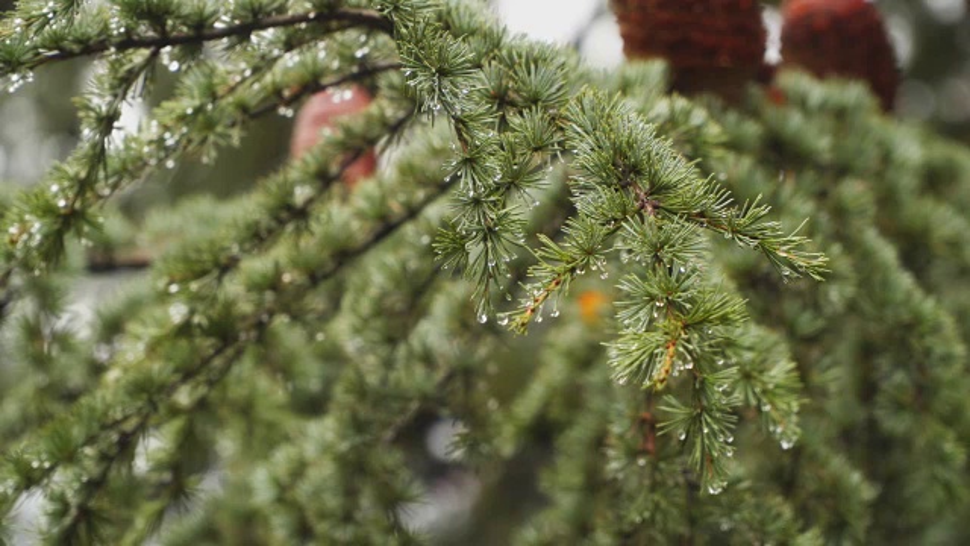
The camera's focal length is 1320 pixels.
Question: Say the depth of the red blurred object at (326, 117). Give it in cm. Answer in JSON.
Answer: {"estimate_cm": 88.0}

